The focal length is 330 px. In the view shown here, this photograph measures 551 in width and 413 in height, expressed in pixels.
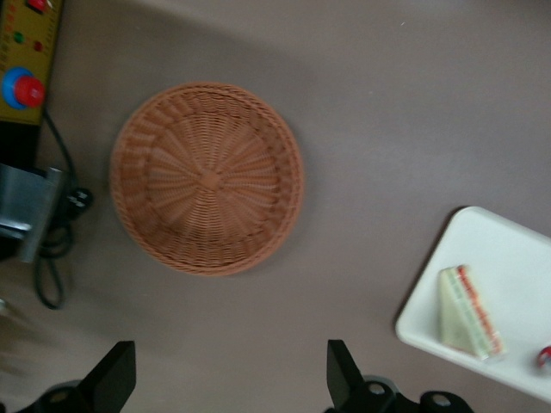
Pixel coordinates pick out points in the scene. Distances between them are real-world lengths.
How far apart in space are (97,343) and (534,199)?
799mm

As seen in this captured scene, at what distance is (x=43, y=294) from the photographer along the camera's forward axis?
1.918ft

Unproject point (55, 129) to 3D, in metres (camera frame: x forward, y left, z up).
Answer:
(0.540, 0.362, 0.133)

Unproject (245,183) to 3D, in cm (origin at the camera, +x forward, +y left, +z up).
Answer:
(54.0, 5.2, 4.4)

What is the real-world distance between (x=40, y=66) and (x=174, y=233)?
0.314 meters

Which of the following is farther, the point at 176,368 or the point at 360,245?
the point at 176,368

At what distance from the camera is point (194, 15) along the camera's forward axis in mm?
515

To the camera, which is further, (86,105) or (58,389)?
(86,105)

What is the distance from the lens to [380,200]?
55.6 centimetres

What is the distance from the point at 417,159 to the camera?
54.5cm

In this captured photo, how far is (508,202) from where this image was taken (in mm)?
555

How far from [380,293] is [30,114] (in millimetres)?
628

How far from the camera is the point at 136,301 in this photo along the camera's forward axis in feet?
1.926

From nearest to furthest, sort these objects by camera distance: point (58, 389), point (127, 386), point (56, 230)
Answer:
point (58, 389), point (127, 386), point (56, 230)

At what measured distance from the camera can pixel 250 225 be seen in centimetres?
55.0

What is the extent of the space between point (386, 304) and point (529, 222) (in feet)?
0.910

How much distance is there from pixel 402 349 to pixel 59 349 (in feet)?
2.032

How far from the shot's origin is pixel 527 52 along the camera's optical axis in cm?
51.9

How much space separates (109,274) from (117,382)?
515 millimetres

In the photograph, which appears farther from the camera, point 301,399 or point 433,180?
point 301,399

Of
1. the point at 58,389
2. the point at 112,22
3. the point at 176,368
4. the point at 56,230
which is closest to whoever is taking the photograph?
the point at 58,389

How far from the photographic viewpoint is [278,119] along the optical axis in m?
0.488

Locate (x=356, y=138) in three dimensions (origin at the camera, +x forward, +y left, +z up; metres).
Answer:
(0.541, -0.128, 0.117)
